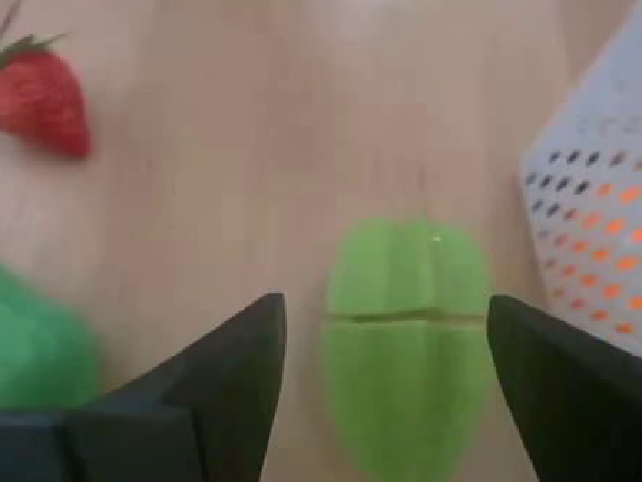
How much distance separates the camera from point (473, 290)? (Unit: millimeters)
Approximately 133 millimeters.
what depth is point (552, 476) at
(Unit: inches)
Approximately 3.1 inches.
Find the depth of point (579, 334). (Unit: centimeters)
Approximately 8.2 centimeters.
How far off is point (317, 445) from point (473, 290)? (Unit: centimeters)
Approximately 6.8 centimeters.
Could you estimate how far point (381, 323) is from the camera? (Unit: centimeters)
Approximately 12.7 centimeters.
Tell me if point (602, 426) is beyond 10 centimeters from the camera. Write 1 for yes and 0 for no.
0
